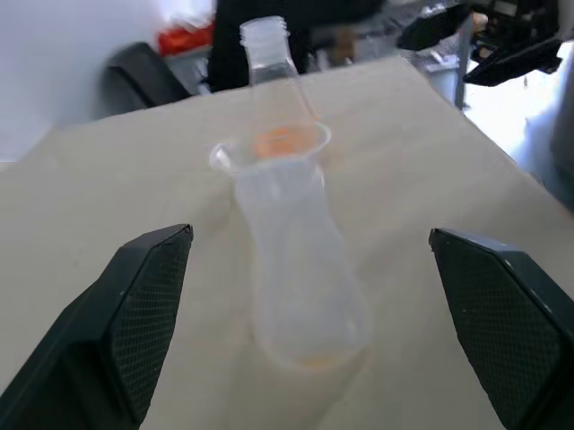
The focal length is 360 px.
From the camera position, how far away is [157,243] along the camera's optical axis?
0.077 m

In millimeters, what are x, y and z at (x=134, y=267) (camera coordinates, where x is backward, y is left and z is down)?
(-68, 29, 10)

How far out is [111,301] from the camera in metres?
0.060

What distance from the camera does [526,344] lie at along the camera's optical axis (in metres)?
0.063

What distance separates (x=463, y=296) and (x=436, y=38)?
28.6 cm

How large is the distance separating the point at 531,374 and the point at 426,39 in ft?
1.000

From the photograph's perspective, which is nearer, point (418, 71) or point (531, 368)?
point (531, 368)

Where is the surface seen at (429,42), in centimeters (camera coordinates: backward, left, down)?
(-29.9, -12.1, -14.9)

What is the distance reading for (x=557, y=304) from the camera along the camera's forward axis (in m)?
0.061

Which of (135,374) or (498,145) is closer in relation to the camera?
(135,374)

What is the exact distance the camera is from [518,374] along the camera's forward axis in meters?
0.065

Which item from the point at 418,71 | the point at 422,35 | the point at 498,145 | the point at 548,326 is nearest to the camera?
the point at 548,326

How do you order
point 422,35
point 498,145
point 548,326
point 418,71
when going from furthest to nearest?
1. point 418,71
2. point 498,145
3. point 422,35
4. point 548,326

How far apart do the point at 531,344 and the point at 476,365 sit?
0.020m

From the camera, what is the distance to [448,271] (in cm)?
9.2

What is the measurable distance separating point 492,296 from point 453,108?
519mm

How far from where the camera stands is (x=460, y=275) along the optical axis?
86 millimetres

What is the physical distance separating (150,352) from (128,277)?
1.7 centimetres

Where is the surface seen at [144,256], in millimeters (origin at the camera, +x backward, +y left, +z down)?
(-71, 29, 8)

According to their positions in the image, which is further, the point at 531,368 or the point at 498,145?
the point at 498,145

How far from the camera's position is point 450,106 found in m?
0.527

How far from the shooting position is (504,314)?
68 millimetres
